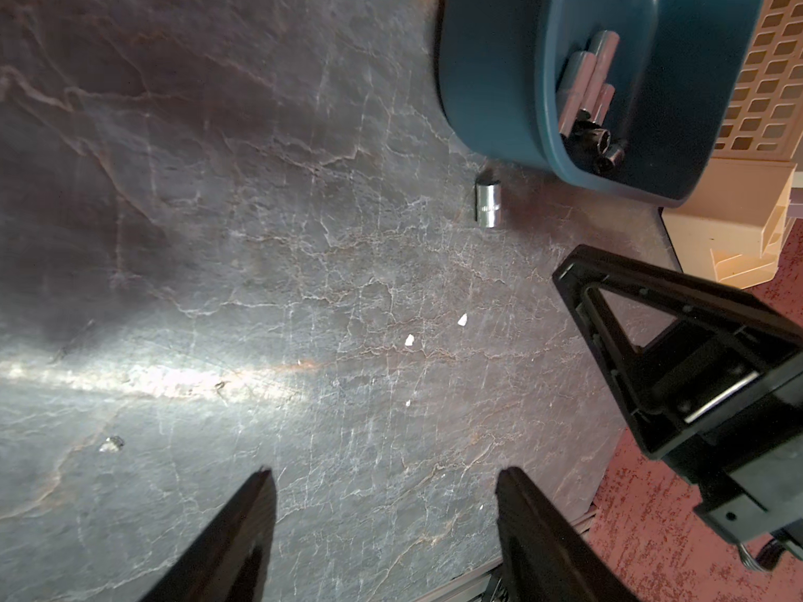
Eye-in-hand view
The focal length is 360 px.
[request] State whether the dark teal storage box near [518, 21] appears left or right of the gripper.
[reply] right
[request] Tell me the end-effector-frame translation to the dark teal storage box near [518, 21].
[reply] 1.8 in to the right, then 4.3 in up, then 3.5 in forward
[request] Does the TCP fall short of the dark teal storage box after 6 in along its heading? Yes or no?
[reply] no
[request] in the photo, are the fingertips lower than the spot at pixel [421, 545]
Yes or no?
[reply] no
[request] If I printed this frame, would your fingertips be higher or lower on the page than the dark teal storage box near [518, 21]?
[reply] lower
